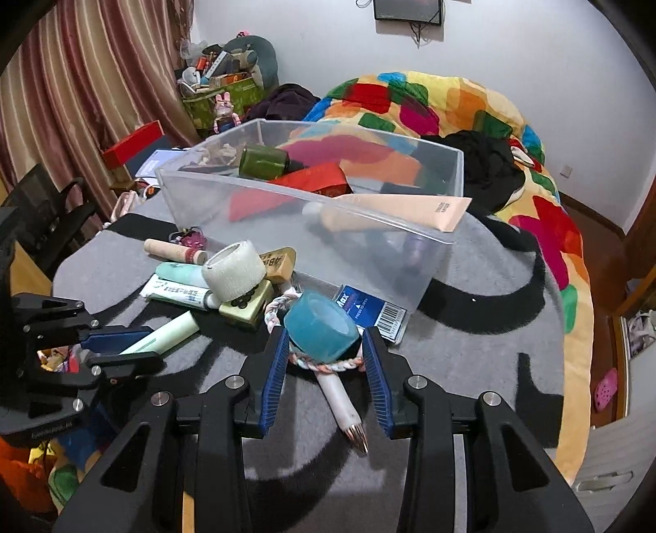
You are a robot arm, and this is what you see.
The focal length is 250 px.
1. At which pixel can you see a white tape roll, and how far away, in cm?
(233, 271), 14.6 cm
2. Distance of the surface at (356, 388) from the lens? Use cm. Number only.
13.4
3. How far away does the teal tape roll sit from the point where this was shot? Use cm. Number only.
12.4
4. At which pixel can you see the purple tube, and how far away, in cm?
not in view
